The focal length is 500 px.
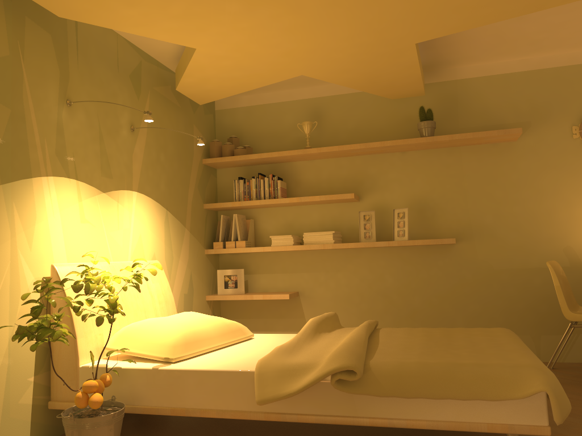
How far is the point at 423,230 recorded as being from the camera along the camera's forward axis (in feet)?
13.7

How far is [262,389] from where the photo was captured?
84.0 inches

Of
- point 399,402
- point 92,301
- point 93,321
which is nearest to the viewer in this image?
point 399,402

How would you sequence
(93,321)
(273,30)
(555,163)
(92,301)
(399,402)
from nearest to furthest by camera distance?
(399,402)
(92,301)
(93,321)
(273,30)
(555,163)

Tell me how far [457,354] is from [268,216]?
2605 mm

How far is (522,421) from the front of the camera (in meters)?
1.92

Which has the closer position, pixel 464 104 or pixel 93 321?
pixel 93 321

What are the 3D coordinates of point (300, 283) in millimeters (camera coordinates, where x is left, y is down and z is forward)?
(-88, 574, 4446)

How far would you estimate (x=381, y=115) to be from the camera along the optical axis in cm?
435

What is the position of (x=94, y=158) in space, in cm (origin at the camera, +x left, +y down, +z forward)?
(118, -36, 302)

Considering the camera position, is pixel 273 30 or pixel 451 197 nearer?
pixel 273 30

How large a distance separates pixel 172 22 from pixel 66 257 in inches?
54.8

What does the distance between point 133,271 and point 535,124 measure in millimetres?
3232

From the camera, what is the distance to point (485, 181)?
13.4ft

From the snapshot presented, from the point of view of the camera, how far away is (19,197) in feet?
8.05

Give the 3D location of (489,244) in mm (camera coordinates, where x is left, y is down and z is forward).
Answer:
(-1588, 216, 4042)

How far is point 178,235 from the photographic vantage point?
3.95m

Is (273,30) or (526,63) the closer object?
(273,30)

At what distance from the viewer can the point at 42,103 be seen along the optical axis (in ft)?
8.68

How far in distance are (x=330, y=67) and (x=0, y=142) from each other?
206 cm

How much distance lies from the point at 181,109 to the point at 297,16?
1.74m

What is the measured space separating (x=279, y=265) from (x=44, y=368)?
2300 mm

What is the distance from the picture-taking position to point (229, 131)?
4.73m
